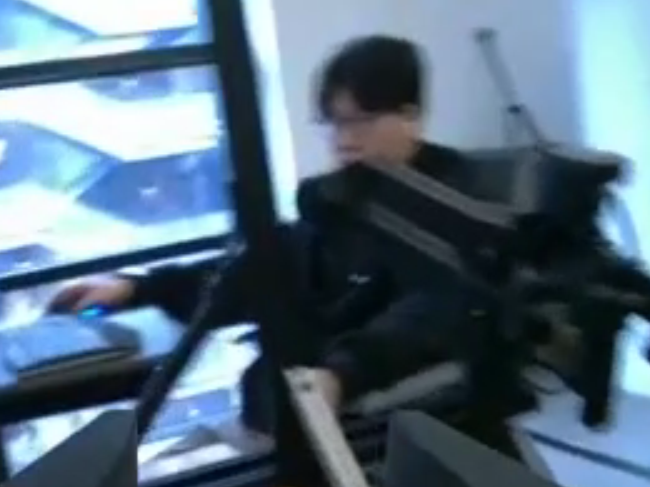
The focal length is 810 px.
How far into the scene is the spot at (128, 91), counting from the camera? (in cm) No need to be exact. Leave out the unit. 274
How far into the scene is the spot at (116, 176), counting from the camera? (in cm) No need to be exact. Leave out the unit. 272
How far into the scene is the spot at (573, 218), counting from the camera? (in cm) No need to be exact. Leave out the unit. 88
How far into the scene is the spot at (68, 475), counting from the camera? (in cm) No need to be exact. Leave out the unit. 8
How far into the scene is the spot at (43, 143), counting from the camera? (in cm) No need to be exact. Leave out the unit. 262
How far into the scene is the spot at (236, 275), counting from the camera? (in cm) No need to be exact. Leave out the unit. 76
